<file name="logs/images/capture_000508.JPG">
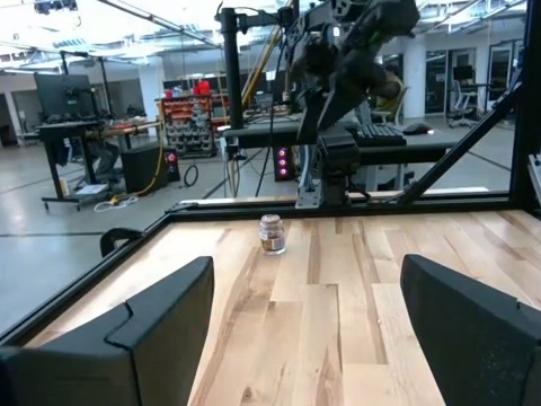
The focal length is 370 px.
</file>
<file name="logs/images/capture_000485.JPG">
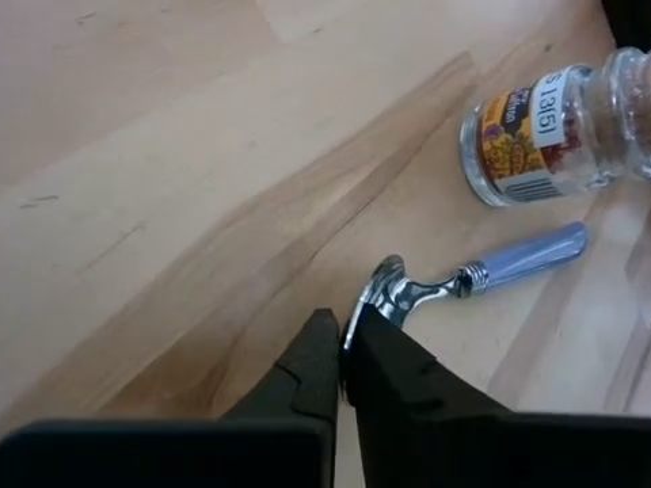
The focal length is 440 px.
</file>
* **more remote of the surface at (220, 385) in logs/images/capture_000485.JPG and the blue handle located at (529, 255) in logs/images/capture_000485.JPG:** the blue handle located at (529, 255) in logs/images/capture_000485.JPG
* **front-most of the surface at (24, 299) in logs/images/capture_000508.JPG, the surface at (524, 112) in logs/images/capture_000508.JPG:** the surface at (524, 112) in logs/images/capture_000508.JPG
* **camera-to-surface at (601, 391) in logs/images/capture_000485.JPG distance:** 21.0 cm
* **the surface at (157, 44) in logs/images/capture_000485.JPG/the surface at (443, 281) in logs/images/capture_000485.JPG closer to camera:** the surface at (157, 44) in logs/images/capture_000485.JPG
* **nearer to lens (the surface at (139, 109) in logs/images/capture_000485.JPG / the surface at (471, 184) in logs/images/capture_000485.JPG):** the surface at (139, 109) in logs/images/capture_000485.JPG
